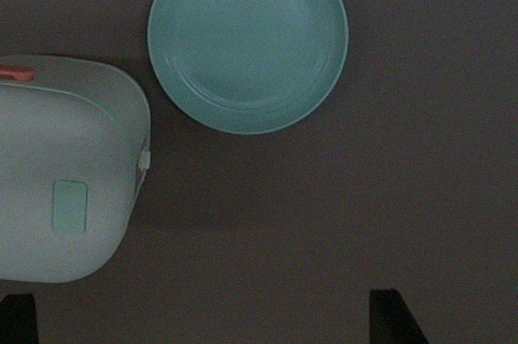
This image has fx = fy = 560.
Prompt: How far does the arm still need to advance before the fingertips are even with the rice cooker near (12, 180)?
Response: 26.8 centimetres

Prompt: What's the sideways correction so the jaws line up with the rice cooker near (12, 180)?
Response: left: 16.9 centimetres

